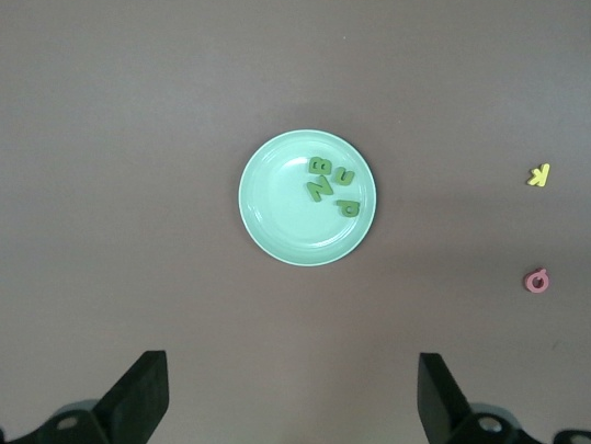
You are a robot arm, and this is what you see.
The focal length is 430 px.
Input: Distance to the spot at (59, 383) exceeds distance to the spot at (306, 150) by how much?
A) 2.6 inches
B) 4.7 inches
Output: B) 4.7 inches
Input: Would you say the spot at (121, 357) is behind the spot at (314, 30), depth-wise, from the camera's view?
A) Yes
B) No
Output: A) Yes
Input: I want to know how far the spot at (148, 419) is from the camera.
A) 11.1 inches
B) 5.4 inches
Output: B) 5.4 inches
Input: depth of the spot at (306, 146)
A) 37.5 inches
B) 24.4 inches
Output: B) 24.4 inches
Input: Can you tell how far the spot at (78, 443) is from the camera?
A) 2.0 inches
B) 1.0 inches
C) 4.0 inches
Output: C) 4.0 inches
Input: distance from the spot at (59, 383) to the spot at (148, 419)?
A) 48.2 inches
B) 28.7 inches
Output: B) 28.7 inches
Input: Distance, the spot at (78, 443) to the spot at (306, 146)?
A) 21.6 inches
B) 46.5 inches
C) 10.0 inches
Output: A) 21.6 inches
